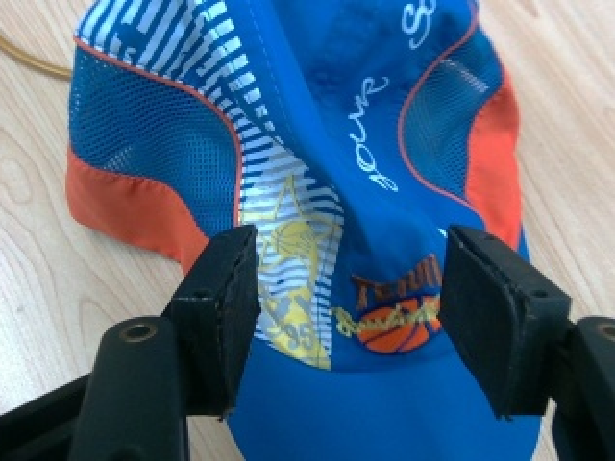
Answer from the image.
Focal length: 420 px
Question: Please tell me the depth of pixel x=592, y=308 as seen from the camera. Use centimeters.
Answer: roughly 20.1 centimeters

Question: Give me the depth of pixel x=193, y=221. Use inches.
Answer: roughly 6.3 inches

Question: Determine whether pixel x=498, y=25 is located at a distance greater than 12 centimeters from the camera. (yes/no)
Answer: yes

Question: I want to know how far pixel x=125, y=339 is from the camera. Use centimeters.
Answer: roughly 6.6 centimeters

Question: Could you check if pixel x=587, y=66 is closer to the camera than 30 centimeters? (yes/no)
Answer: yes

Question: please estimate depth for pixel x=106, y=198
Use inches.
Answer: roughly 6.6 inches

